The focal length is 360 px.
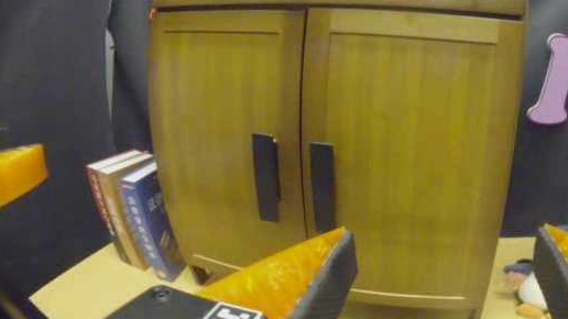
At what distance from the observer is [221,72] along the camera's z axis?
0.494 metres

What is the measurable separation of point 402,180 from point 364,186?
5.2 centimetres

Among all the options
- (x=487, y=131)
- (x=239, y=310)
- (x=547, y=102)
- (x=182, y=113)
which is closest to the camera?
(x=239, y=310)

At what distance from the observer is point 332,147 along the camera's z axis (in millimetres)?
460

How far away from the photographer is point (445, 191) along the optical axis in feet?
1.428

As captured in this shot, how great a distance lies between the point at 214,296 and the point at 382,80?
0.370m

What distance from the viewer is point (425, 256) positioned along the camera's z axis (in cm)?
49.0

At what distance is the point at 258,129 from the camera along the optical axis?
50.1 centimetres

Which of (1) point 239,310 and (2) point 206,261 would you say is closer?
(1) point 239,310

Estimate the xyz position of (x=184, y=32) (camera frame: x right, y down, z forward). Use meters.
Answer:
(-0.167, -0.198, 0.497)

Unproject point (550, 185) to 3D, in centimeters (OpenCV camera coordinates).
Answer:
(84.3, 13.3, 91.4)

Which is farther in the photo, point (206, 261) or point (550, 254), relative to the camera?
point (206, 261)

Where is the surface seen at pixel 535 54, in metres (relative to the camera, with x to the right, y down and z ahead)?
(0.702, -0.336, 0.777)

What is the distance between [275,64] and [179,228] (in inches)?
15.49

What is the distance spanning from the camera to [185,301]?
0.101 meters

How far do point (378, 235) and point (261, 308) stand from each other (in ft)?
1.393

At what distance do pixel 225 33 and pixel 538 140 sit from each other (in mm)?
960

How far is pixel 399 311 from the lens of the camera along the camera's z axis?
2.165 ft

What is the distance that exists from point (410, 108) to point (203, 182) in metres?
0.354

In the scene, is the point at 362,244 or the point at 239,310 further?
the point at 362,244

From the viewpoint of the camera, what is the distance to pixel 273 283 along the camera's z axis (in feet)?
0.400

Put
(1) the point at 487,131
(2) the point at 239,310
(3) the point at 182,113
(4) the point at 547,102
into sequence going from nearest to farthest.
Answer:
(2) the point at 239,310 → (1) the point at 487,131 → (3) the point at 182,113 → (4) the point at 547,102

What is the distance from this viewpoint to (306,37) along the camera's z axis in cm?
42.9
